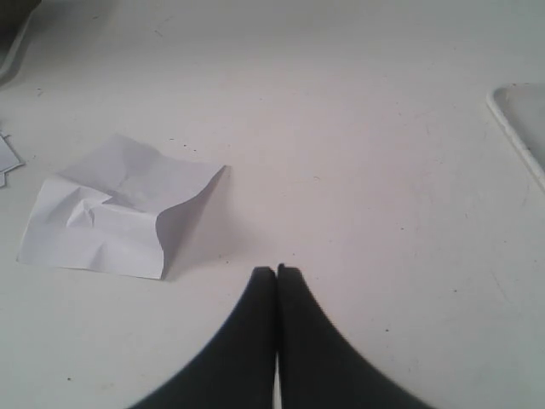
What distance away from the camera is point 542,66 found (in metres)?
0.463

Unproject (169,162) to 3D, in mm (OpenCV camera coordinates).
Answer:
(-85, -20, 354)

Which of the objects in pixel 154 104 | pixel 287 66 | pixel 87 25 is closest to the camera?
pixel 154 104

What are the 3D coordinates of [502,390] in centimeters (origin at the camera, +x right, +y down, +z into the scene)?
(12.1, 10.7, 22.0)

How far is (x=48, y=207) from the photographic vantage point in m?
0.298

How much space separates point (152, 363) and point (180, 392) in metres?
0.192

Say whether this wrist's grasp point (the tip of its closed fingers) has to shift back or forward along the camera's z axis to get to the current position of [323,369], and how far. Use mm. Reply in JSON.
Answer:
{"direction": "back", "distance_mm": 50}

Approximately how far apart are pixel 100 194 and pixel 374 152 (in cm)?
22.1

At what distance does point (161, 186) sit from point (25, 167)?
0.125 m

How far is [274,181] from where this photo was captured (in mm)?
337

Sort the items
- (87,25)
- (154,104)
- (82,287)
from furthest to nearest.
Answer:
(87,25)
(154,104)
(82,287)

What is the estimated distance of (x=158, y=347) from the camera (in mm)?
241

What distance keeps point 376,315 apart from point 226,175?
16.0cm

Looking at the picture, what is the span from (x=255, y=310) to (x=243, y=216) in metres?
0.220

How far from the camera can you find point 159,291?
26.6cm

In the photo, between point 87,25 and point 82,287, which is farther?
point 87,25

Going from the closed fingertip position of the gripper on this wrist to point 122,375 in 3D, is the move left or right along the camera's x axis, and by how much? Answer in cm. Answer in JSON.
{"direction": "left", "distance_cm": 8.2}

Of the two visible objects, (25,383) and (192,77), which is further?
(192,77)

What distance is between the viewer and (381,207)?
0.315m

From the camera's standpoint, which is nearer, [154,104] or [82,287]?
[82,287]

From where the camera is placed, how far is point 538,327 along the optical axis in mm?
245

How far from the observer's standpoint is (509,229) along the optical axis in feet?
0.979

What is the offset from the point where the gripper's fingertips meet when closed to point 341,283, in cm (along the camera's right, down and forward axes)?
(4.3, 3.0, 14.8)

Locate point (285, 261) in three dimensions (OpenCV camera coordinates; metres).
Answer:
(0.010, 0.051, 0.280)

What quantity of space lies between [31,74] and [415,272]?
44.6 cm

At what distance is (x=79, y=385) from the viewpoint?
227 mm

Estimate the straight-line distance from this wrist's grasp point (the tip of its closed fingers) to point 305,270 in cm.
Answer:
15.9
